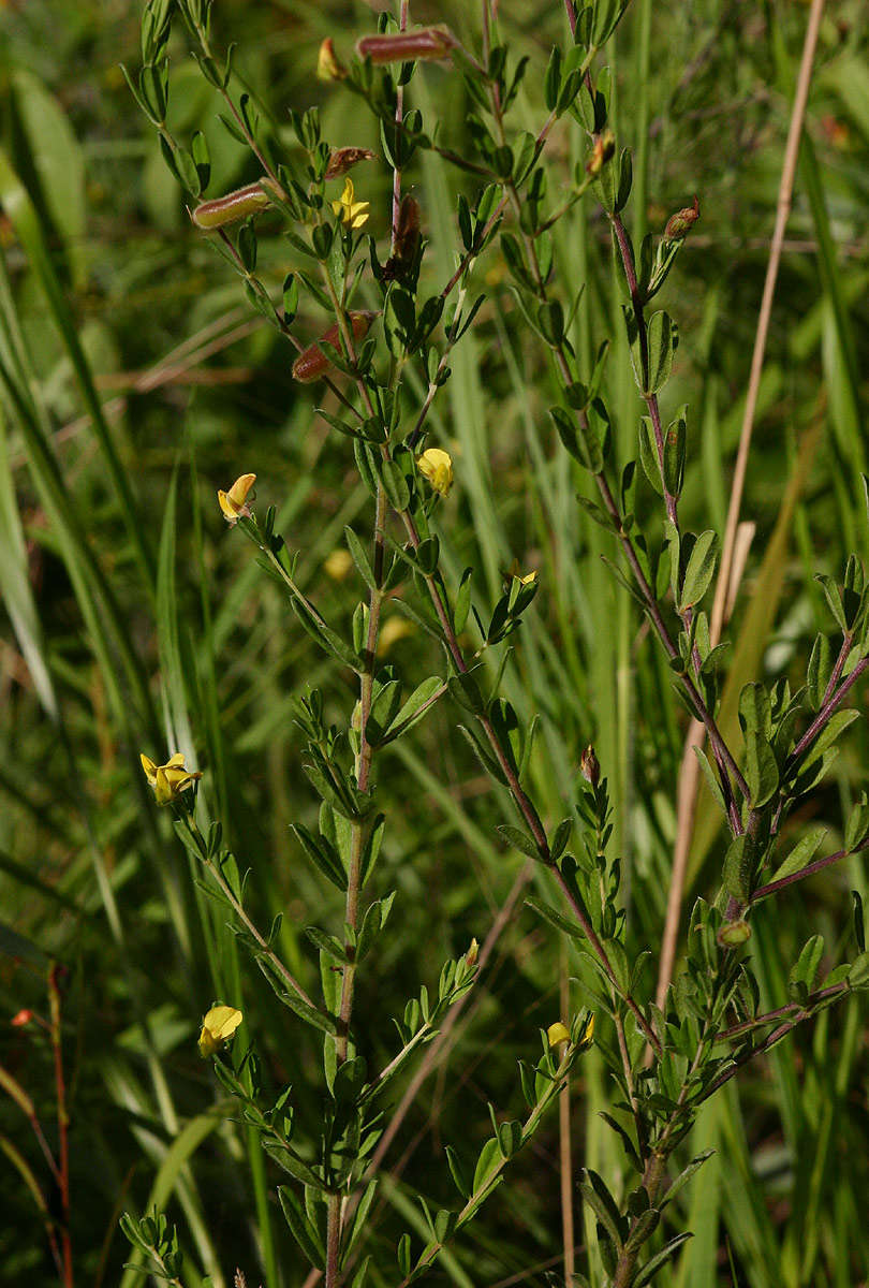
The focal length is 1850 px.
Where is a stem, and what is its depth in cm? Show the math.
Position in the image: (246, 919)
Edges: (186, 816), (308, 1005)
Apparent size = √((308 - 186)² + (1005 - 816)²) = 225 px
True size ≈ 3.9 cm
Depth = focal length · true size / apparent size = 1850 · 3.9 / 225 = 32.1 cm
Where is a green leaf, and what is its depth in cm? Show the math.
Position in the image: (302, 1228)
Edges: (279, 1185), (322, 1268)
Apparent size = √((322 - 279)² + (1268 - 1185)²) = 93 px
True size ≈ 1.6 cm
Depth = focal length · true size / apparent size = 1850 · 1.6 / 93 = 31.8 cm
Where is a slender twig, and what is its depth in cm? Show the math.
Position in the image: (784, 1011)
Edges: (715, 1039), (849, 985)
Apparent size = √((849 - 715)² + (1039 - 985)²) = 144 px
True size ≈ 2.4 cm
Depth = focal length · true size / apparent size = 1850 · 2.4 / 144 = 30.8 cm
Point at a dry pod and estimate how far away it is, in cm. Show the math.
Position in the image: (408, 45)
Edges: (356, 50), (457, 41)
Apparent size = √((457 - 356)² + (50 - 41)²) = 101 px
True size ≈ 1.5 cm
Depth = focal length · true size / apparent size = 1850 · 1.5 / 101 = 27.5 cm
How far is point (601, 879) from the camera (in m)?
0.323
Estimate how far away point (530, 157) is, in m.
0.294
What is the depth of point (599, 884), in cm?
32.5
